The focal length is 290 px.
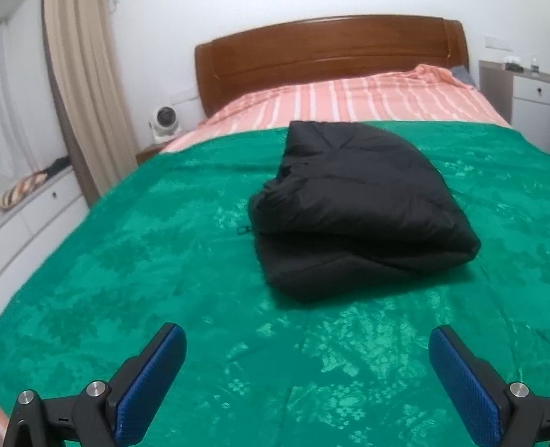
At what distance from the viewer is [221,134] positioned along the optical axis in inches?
53.65

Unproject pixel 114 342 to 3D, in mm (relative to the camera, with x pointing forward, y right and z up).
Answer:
(389, -267, -185)

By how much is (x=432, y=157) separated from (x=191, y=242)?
2.254 feet

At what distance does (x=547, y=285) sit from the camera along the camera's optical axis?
283mm

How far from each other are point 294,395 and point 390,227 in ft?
0.785

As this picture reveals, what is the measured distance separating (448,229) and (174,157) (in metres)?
1.113

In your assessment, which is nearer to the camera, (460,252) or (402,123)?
(460,252)

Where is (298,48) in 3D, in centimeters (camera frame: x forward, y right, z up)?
(168.9, 12.9, 118.8)

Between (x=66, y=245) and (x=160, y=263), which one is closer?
(x=160, y=263)

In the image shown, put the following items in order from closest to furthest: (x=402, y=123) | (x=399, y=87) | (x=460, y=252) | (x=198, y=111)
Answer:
(x=460, y=252), (x=402, y=123), (x=399, y=87), (x=198, y=111)

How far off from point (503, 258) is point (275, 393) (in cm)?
40.4

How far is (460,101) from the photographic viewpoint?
47.42 inches

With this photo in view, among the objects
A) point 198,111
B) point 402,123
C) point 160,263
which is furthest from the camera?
point 198,111

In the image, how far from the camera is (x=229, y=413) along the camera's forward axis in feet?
0.884

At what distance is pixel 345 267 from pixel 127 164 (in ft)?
7.381

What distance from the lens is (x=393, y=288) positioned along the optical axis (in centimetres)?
37.3

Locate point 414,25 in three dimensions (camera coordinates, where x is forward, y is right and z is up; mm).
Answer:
(1387, 854, 1320)

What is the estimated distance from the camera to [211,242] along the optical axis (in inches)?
22.45

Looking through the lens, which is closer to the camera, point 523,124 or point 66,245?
point 66,245

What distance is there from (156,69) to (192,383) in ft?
8.040

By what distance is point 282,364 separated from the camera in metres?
0.314

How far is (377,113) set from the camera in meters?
1.212

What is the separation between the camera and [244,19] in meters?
1.692
